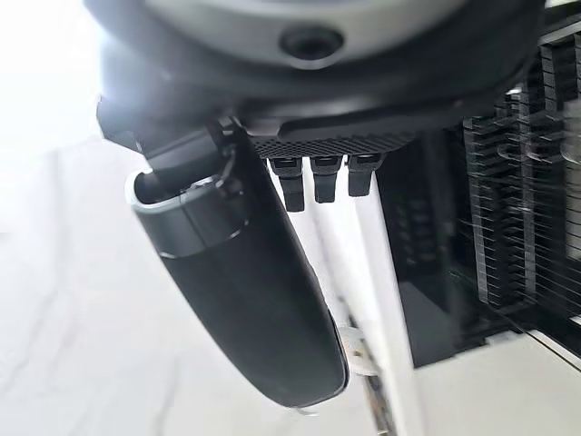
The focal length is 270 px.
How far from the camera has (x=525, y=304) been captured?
0.524 m

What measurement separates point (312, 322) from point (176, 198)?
0.181 ft

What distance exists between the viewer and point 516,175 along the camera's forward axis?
459mm

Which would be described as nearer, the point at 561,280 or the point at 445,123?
the point at 445,123

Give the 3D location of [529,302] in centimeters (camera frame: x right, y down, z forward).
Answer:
(46.6, 14.6, 52.5)

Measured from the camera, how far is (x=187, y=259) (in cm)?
6.9

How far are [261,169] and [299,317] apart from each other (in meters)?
0.046

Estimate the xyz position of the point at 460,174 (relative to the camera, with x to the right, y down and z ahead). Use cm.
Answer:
(28.6, -8.7, 45.4)

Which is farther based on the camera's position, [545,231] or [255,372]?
[545,231]

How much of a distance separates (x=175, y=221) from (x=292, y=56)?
0.137 feet

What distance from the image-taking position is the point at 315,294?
8.8 centimetres

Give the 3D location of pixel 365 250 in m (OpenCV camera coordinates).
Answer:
(0.124, 0.037, 0.442)

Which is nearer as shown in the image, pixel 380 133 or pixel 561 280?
pixel 380 133

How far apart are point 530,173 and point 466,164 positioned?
11.7 centimetres

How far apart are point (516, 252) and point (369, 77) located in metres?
0.606

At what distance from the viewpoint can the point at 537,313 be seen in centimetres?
52.2

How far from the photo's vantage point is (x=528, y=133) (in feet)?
1.439

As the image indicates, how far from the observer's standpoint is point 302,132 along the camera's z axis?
0.061m

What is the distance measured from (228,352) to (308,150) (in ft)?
0.230

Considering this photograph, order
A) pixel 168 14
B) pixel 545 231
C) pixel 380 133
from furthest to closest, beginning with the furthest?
pixel 545 231
pixel 380 133
pixel 168 14

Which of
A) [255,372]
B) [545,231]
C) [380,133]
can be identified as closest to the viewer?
[380,133]

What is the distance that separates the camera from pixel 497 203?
1.546 feet

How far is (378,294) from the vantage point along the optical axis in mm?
469
